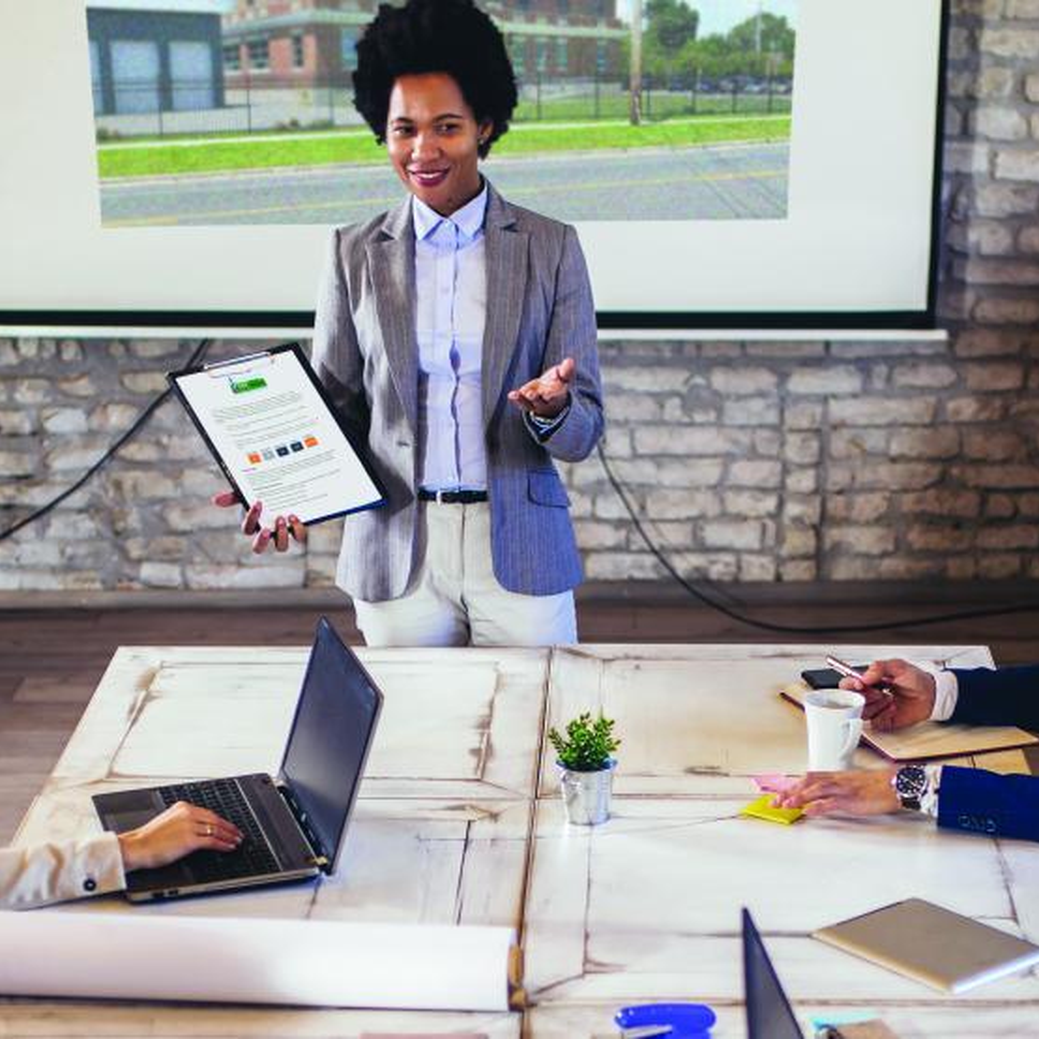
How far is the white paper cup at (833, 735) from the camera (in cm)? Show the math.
Edges: (833, 689), (833, 772)
Actual size ≈ 11.5 cm
Apparent size = 772 − 689 = 83 px
Focal length ≈ 1920 px
Depth = focal length × actual size / apparent size = 1920 × 11.5 / 83 = 266.0 cm
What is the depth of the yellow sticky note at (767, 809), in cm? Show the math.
Edges: (744, 806), (804, 817)
Actual size ≈ 8.2 cm
Apparent size = √((804 − 744)² + (817 − 806)²) = 61 px
Depth = focal length × actual size / apparent size = 1920 × 8.2 / 61 = 258.1 cm
